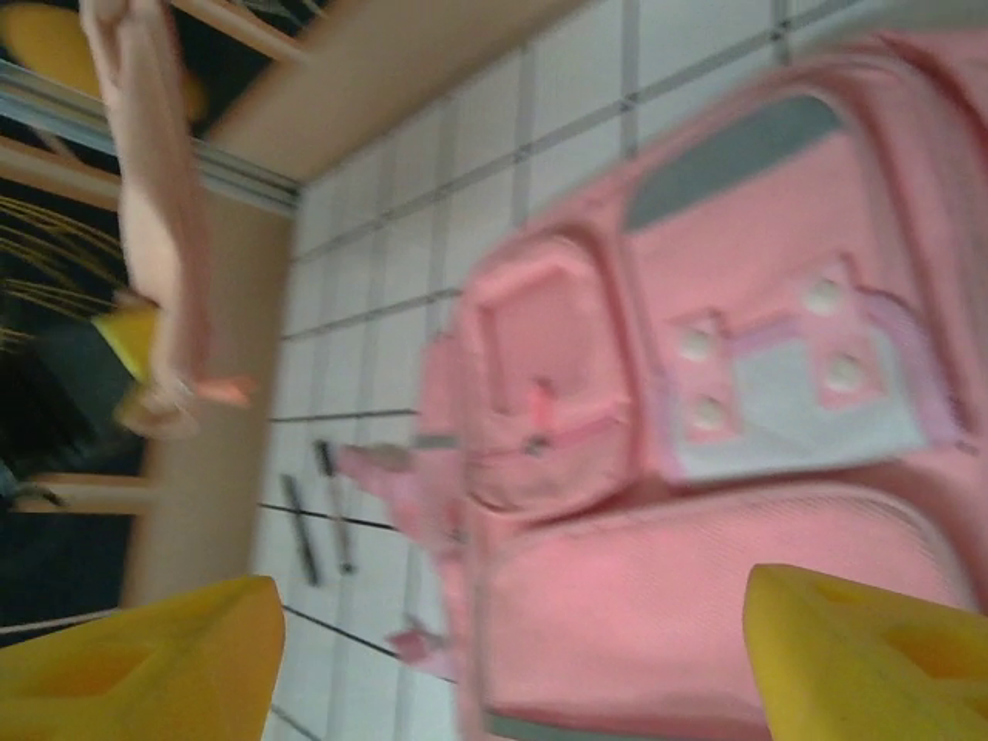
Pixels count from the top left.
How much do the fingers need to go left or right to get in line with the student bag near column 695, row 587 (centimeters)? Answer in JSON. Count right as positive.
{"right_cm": 8.0}
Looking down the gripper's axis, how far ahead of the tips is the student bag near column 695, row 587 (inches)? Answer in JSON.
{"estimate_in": 4.6}
